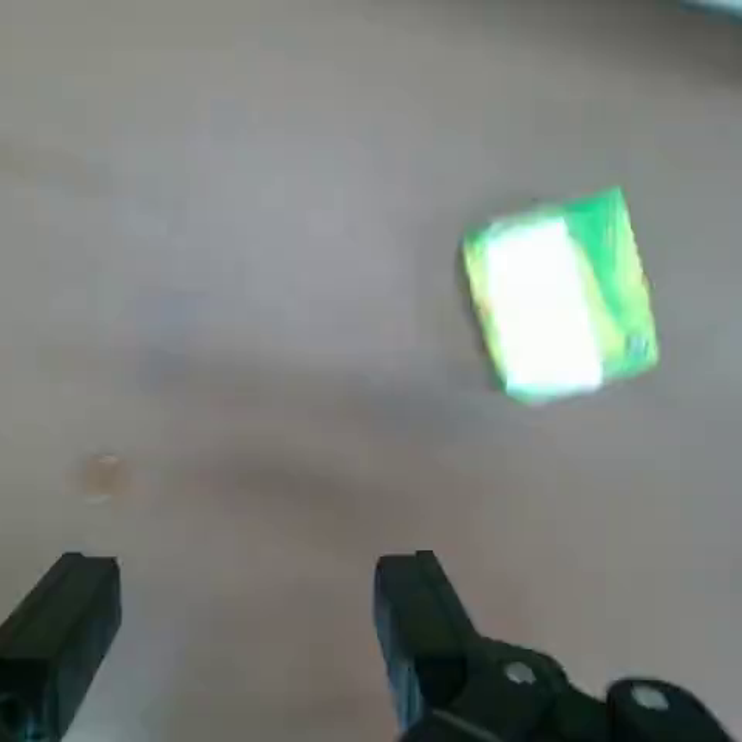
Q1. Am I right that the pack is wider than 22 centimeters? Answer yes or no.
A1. no

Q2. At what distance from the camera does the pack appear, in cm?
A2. about 41.4 centimeters

